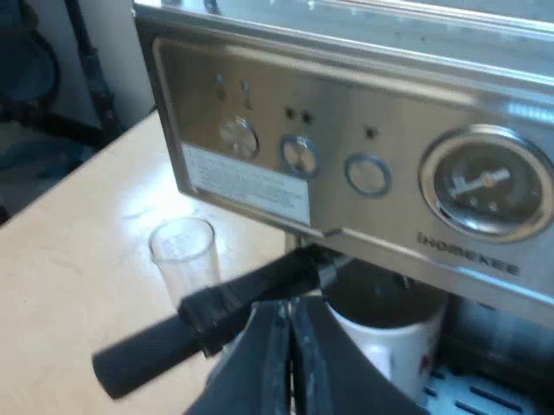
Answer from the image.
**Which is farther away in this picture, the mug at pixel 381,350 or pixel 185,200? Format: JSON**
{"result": "pixel 185,200"}

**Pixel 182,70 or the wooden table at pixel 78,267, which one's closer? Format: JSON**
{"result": "pixel 182,70"}

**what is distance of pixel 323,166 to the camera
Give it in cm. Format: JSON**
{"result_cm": 21.8}

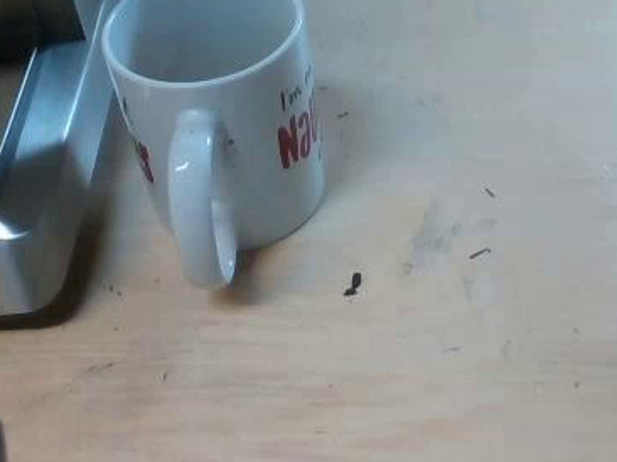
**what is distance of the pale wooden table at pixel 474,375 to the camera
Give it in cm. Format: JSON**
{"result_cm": 40.0}

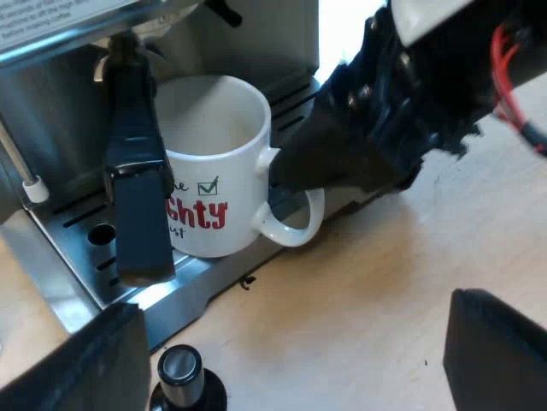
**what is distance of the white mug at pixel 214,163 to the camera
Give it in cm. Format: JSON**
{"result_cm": 28.5}

